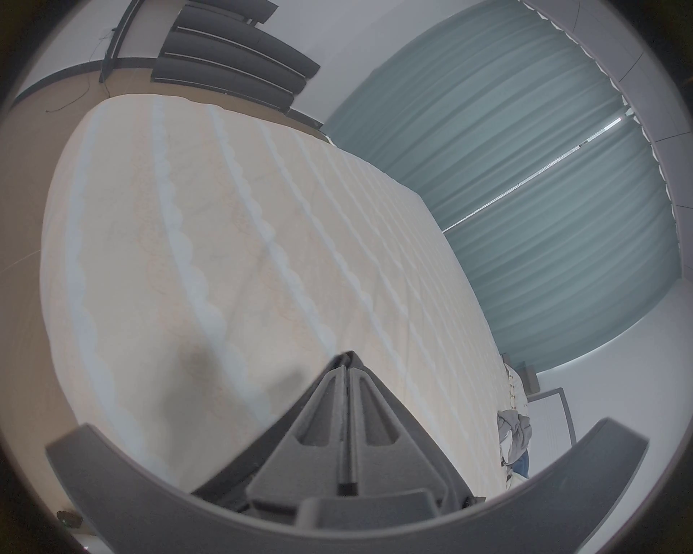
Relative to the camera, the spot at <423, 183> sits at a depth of 143 cm.
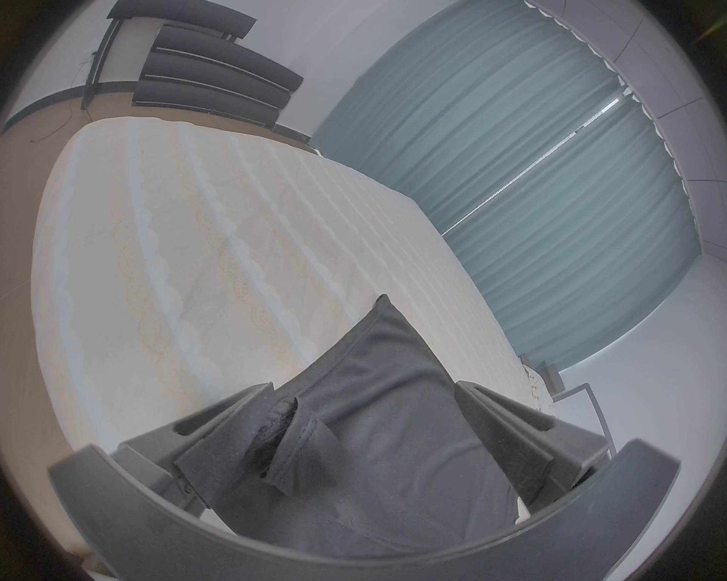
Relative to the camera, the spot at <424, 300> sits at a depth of 40 cm.
